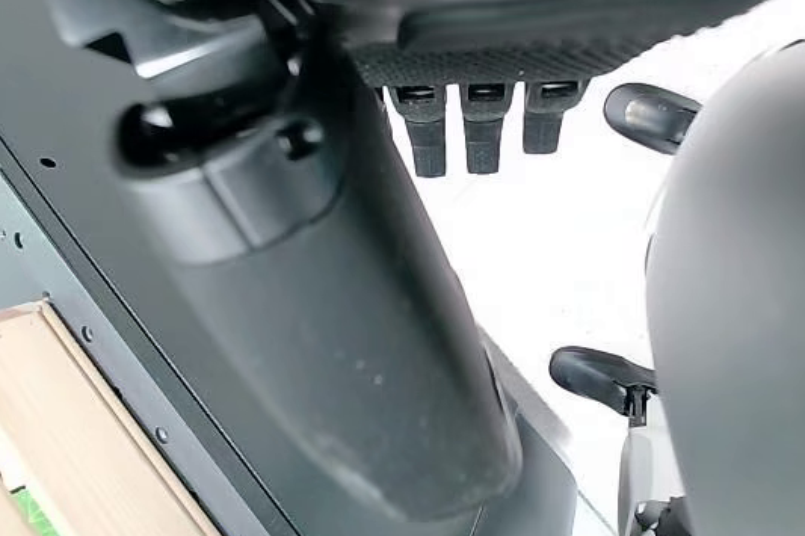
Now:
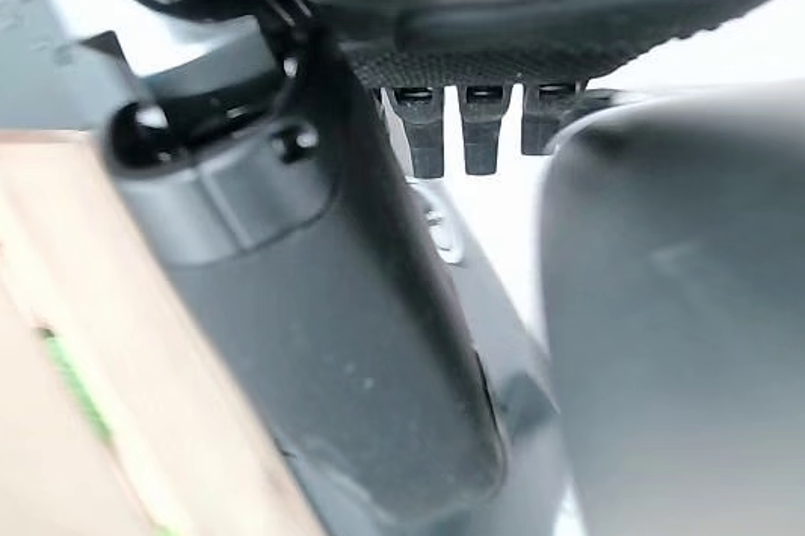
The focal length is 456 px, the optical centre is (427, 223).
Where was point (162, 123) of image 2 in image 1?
on the gripper
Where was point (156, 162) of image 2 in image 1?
on the gripper
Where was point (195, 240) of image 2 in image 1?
on the gripper
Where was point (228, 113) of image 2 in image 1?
on the gripper
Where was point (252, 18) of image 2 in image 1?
on the gripper
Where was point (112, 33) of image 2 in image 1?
on the gripper
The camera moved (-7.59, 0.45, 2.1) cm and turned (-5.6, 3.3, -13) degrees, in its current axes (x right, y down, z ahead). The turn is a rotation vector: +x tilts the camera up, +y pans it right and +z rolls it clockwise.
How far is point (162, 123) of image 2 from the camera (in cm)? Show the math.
Match in image 1: it moves with the camera, so can't triangulate
Depth by eye ≈ 5.8 cm
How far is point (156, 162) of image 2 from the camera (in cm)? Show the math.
Match in image 1: it moves with the camera, so can't triangulate
Depth by eye ≈ 5.6 cm
